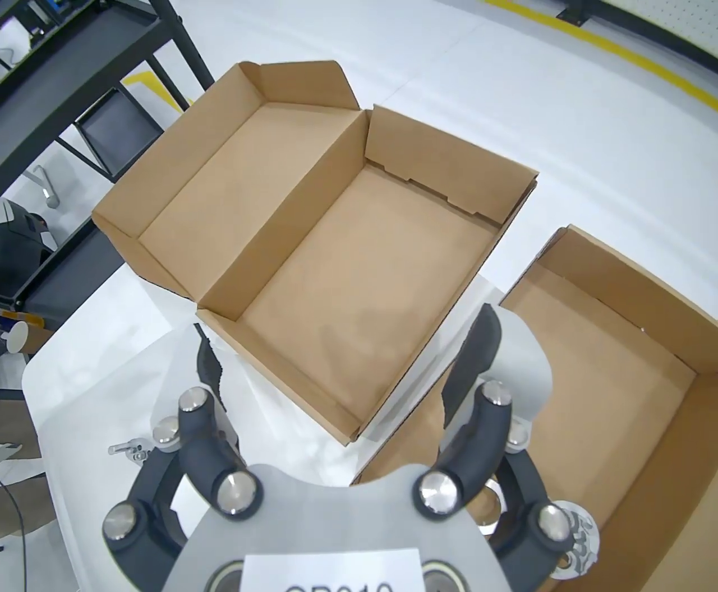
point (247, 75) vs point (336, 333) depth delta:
2.6in
